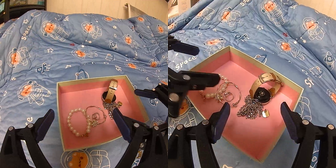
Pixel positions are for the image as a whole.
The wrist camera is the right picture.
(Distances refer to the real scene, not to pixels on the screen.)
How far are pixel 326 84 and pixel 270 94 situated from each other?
0.221 metres

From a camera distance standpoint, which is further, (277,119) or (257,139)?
(277,119)

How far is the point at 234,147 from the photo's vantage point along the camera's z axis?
0.131 m

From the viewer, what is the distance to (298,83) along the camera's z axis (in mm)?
204

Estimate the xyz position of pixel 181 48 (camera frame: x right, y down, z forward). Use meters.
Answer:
(-0.121, -0.058, 0.120)

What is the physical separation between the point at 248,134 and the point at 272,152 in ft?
0.176

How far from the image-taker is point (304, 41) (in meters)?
0.300

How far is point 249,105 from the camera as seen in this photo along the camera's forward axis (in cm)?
18.0

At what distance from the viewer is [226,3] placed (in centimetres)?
29.0

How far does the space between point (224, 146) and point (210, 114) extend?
65 mm

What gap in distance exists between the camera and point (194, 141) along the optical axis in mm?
124

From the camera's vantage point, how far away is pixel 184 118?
145 mm

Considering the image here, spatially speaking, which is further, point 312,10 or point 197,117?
point 312,10

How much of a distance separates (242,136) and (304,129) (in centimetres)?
11.6

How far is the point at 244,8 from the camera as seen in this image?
0.311 metres

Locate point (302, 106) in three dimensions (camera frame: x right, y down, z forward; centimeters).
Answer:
(10.9, 4.9, 18.1)
